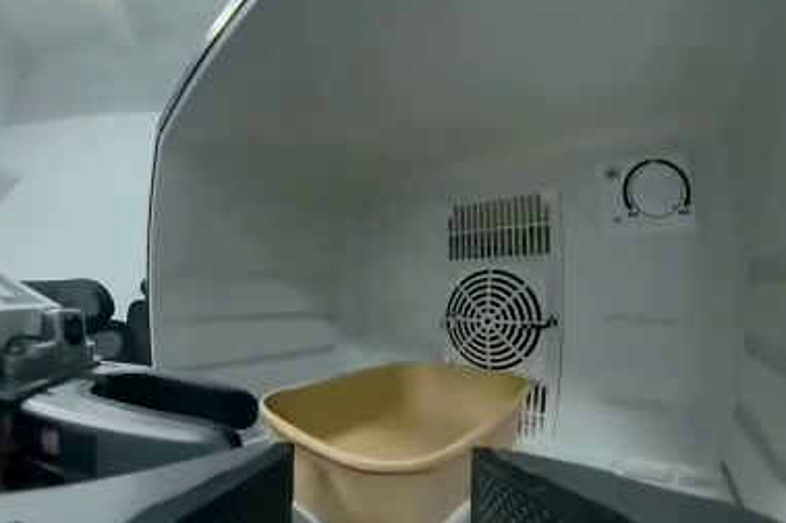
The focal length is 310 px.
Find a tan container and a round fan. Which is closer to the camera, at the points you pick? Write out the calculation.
Tan container: at (405, 486), depth: about 11.1 cm
Round fan: at (492, 316), depth: about 24.2 cm
Compare the depths: 11.1 < 24.2
Answer: tan container
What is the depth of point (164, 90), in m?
1.978
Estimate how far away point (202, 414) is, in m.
0.180
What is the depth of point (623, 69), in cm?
10.8
